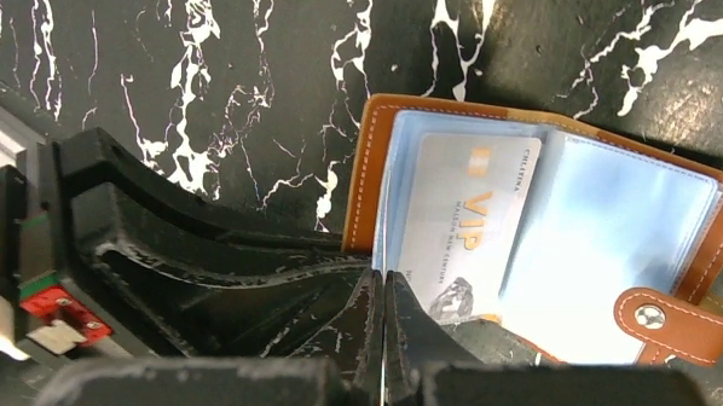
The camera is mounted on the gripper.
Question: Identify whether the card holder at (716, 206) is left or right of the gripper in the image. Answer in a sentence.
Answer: For the card holder at (716, 206), it's right.

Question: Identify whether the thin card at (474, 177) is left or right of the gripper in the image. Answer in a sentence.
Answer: For the thin card at (474, 177), it's right.

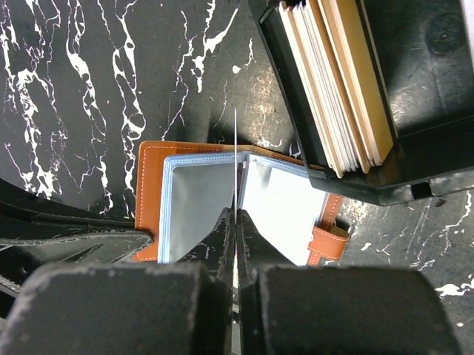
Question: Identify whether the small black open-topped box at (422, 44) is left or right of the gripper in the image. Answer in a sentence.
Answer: For the small black open-topped box at (422, 44), it's right.

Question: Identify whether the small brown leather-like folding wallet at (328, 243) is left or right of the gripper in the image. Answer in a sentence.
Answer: For the small brown leather-like folding wallet at (328, 243), it's right.

